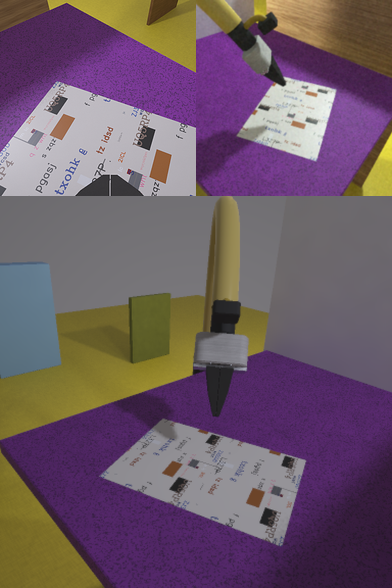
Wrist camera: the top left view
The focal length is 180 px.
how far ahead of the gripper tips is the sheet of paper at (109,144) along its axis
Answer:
10.8 centimetres
